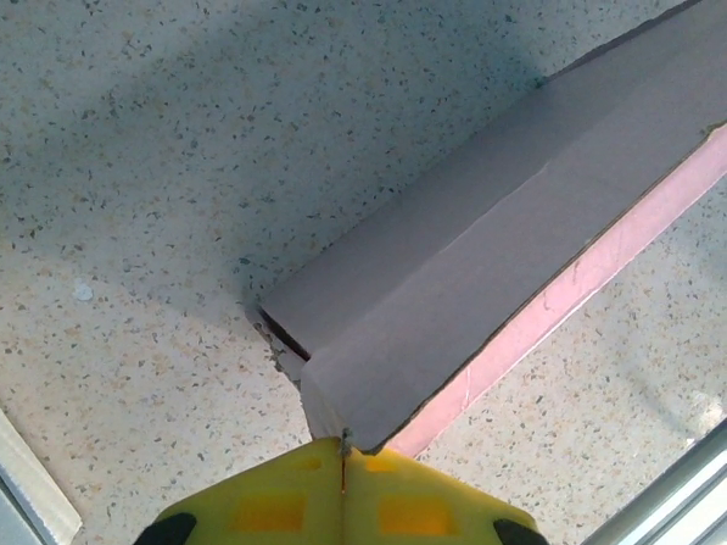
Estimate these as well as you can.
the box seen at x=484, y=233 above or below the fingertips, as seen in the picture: Above.
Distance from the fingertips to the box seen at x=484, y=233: 7.0 cm.
